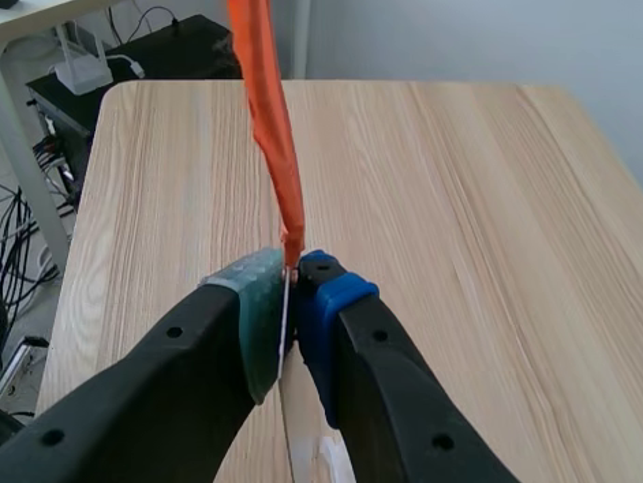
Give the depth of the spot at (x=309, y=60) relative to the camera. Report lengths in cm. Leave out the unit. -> 138.5
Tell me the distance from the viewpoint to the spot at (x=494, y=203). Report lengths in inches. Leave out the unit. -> 21.9
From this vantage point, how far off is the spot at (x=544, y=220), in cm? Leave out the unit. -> 54.6
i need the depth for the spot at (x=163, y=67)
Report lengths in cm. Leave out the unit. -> 121.2
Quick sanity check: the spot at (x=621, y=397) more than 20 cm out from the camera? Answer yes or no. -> Yes
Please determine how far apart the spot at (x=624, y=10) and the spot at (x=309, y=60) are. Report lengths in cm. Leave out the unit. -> 80.1
